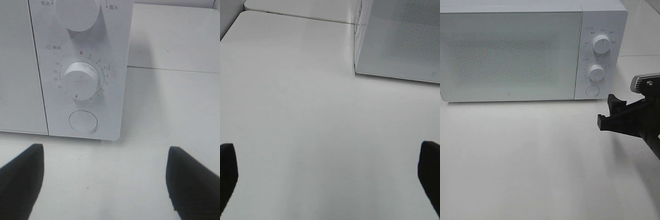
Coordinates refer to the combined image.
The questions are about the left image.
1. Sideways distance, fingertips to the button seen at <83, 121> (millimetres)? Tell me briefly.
Something like 27 mm to the left.
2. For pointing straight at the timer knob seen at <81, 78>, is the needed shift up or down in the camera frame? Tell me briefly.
That's a move up.
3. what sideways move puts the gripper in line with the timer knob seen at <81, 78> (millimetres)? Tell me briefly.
For the timer knob seen at <81, 78>: 24 mm to the left.
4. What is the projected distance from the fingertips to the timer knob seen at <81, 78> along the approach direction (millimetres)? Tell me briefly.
Close to 119 mm.
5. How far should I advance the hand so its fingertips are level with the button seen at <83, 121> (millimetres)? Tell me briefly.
Roughly 151 mm ahead of the tips.
